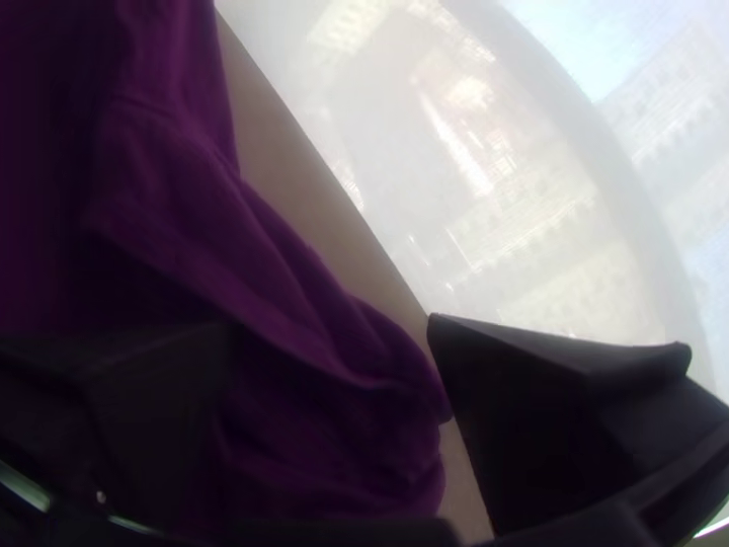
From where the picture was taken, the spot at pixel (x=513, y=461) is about 72 millimeters away.
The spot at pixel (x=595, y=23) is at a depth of 270 millimeters.
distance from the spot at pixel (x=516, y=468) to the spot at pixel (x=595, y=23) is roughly 469 millimeters
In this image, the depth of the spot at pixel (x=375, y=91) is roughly 443 millimeters.
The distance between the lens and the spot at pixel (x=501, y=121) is 369 millimeters.
